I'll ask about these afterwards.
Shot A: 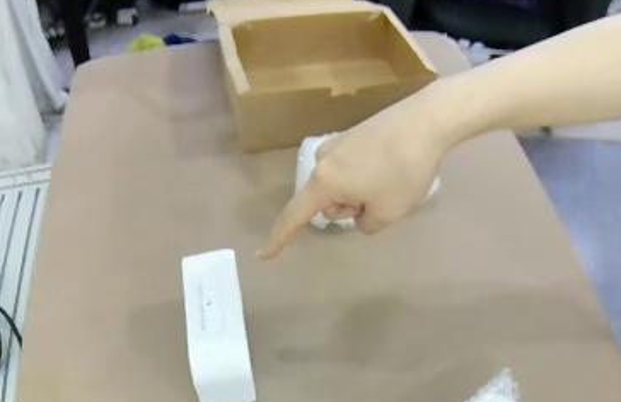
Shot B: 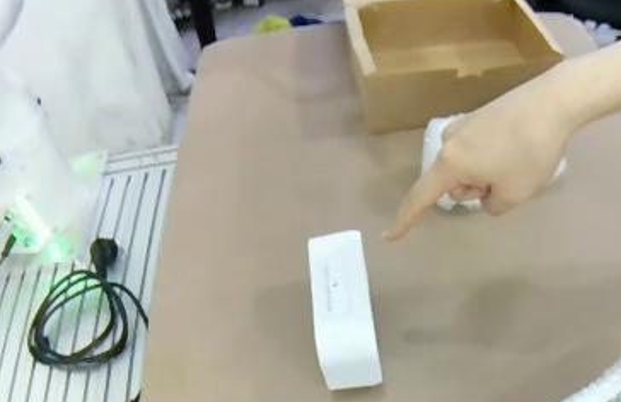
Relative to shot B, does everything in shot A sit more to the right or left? left
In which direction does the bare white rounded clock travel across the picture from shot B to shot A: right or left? left
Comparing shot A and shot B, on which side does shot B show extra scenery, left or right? left
